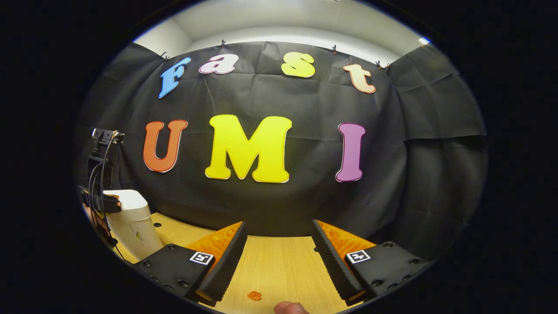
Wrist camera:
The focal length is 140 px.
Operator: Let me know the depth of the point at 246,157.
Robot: ~52.3 cm
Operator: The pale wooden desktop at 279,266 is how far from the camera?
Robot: ~38.3 cm
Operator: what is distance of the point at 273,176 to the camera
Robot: ~53.3 cm
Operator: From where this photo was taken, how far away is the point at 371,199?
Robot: ~59.1 cm
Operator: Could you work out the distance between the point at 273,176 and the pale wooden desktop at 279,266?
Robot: ~40.9 cm
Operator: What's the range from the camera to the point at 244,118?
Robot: ~53.1 cm
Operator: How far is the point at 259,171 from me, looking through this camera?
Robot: ~52.8 cm
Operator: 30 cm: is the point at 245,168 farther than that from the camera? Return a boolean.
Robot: true
